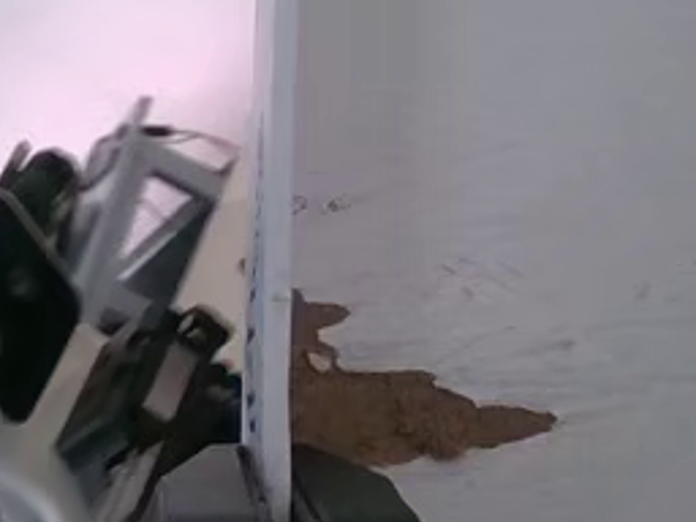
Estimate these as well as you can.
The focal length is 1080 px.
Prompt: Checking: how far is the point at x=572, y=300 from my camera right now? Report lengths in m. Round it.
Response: 0.13 m

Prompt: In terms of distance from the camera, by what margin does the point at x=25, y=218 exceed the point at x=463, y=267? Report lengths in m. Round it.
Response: 0.10 m

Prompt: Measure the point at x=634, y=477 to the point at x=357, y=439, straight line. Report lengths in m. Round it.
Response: 0.03 m

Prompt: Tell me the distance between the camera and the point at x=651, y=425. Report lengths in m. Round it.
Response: 0.13 m

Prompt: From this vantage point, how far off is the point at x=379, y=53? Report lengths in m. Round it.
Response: 0.13 m

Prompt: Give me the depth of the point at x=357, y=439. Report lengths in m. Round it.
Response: 0.11 m

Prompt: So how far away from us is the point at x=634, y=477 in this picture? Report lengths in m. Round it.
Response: 0.12 m

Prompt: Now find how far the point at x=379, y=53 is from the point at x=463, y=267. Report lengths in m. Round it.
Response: 0.03 m

